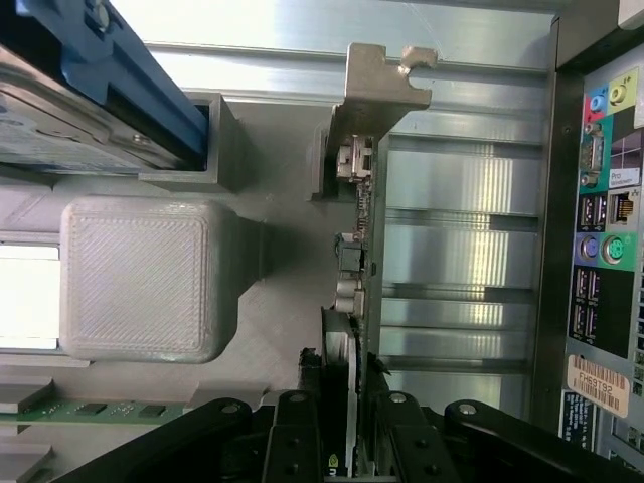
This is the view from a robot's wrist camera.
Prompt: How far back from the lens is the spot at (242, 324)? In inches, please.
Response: 8.1

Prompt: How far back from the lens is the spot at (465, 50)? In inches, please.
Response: 8.2

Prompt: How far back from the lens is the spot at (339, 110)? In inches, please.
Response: 3.7

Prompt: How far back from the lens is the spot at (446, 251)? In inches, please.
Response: 8.4

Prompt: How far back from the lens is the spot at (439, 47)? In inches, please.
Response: 8.2

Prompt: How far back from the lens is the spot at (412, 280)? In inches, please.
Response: 8.4

